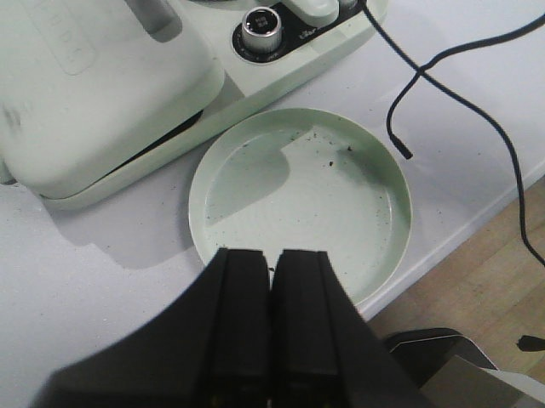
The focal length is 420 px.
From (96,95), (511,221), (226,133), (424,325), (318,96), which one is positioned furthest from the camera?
(511,221)

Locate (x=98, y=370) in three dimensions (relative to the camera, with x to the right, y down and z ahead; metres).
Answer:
(-0.026, 0.028, 0.063)

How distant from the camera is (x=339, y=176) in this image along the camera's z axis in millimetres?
372

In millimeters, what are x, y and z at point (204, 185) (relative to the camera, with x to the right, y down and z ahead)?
(-59, 0, 359)

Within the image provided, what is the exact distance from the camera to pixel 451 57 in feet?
1.407

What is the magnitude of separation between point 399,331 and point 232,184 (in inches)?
33.11

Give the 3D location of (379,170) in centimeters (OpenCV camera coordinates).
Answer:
(9.4, -1.3, 37.1)

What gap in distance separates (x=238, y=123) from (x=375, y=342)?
305mm

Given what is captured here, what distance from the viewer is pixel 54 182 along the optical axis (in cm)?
27.9

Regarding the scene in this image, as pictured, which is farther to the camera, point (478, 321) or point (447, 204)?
point (478, 321)

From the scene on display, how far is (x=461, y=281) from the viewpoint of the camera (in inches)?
42.79

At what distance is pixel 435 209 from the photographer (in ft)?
1.200

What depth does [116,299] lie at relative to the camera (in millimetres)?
334

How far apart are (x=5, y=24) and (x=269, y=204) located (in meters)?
0.239

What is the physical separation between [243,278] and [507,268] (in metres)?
1.197

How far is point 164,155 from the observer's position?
0.333m

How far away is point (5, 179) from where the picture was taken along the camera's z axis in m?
0.295

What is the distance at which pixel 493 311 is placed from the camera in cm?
105.9

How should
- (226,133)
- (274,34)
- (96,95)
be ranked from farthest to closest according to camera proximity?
(226,133)
(274,34)
(96,95)

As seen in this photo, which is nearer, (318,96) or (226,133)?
(226,133)

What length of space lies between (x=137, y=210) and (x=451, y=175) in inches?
11.04

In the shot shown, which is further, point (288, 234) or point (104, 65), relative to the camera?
point (288, 234)

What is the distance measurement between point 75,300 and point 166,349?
307 millimetres
